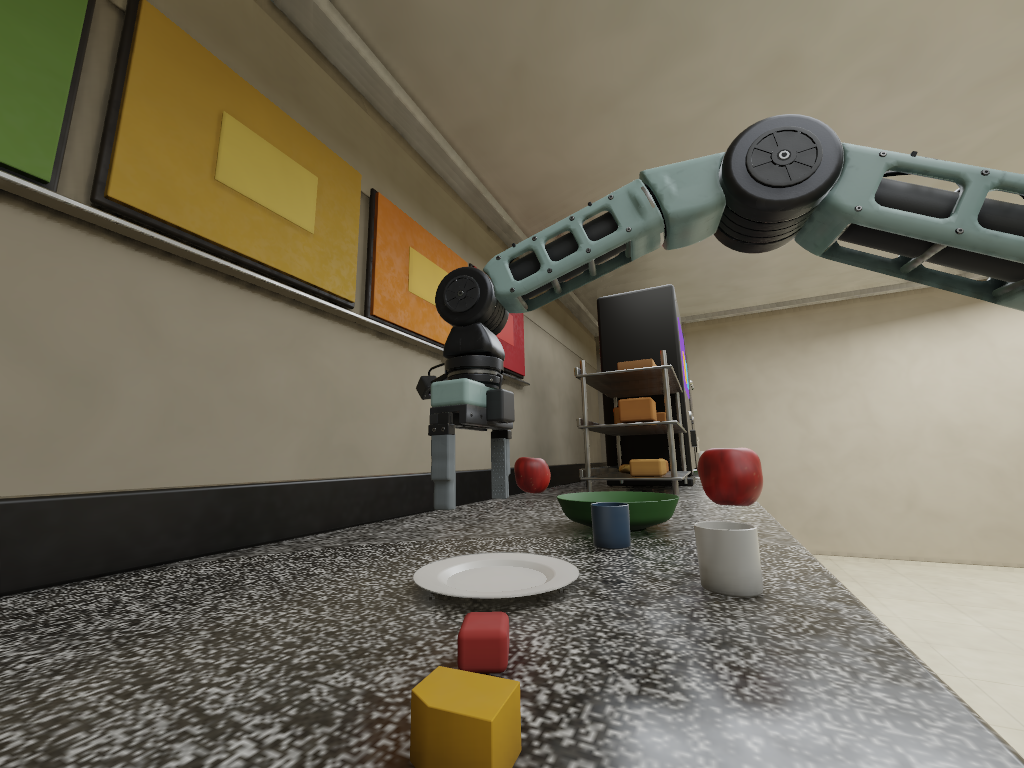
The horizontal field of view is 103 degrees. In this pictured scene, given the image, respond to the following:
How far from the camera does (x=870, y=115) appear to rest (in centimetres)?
234.3

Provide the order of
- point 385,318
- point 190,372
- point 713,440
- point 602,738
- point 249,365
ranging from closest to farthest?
point 602,738
point 190,372
point 249,365
point 385,318
point 713,440

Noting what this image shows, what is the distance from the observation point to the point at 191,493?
92.5 cm

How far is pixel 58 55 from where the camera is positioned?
1018 mm

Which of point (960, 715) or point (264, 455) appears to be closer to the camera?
point (960, 715)

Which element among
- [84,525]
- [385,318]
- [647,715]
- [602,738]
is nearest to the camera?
[602,738]

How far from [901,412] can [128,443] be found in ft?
21.07

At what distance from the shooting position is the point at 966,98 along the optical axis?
2.24 metres

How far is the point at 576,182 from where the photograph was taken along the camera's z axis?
2.86m

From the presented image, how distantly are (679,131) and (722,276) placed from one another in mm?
2379

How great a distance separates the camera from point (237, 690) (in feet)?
1.24

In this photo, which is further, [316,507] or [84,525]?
[316,507]

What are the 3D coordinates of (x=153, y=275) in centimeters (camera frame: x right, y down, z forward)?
(-105.1, -31.8, 119.5)

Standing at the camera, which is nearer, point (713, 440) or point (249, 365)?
point (249, 365)

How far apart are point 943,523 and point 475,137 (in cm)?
588.8

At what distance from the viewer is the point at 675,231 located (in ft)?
1.42

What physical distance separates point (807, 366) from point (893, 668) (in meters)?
5.68

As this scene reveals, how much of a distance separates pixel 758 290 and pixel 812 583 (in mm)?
5007

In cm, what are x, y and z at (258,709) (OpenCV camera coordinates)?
(-21.7, 27.9, 34.9)

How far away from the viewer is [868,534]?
4527 millimetres

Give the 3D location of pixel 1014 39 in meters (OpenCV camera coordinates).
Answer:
(2.375, -1.628, 1.926)

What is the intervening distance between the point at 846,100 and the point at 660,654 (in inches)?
121.34

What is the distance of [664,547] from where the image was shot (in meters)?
0.94
